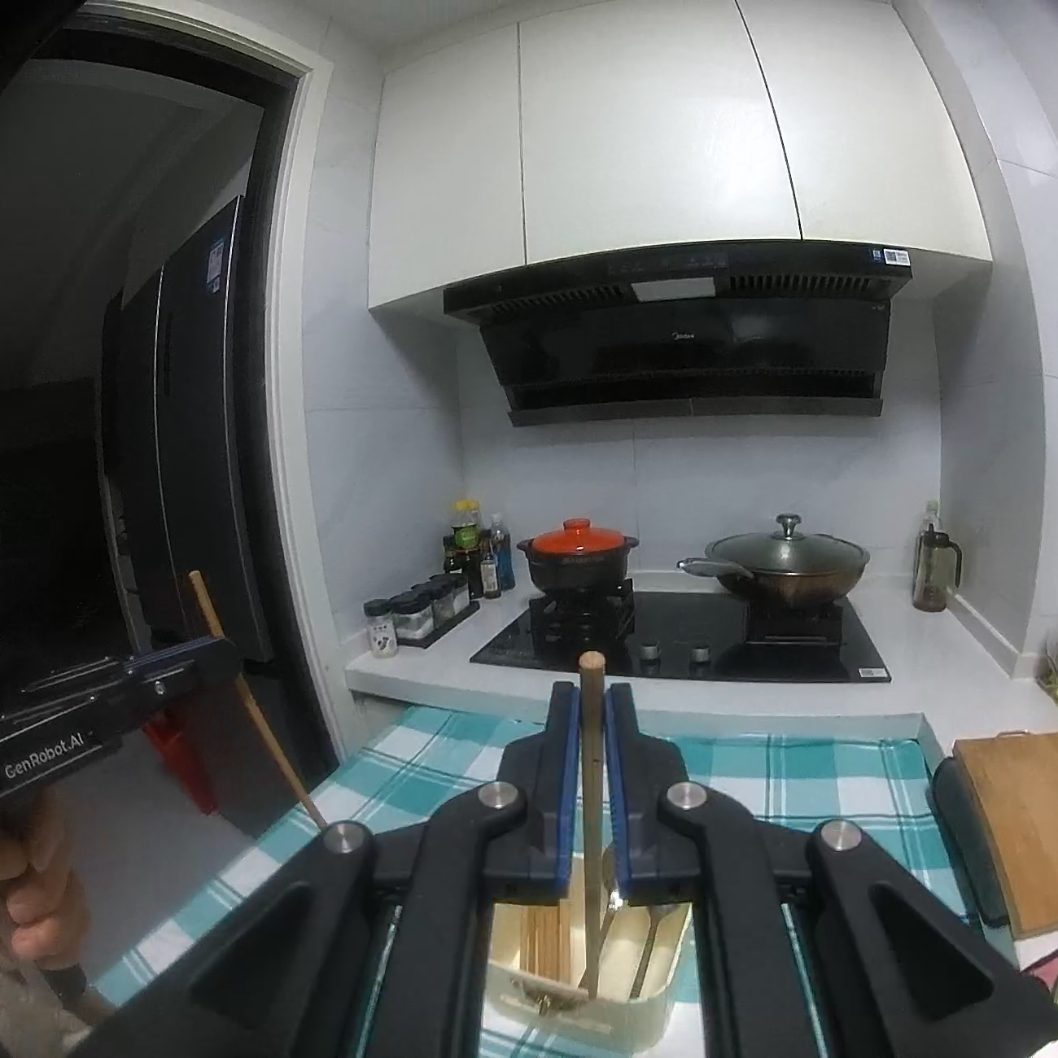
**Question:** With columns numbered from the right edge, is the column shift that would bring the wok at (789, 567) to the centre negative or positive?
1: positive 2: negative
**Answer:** 1

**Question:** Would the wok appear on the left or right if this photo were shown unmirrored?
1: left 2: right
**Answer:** 2

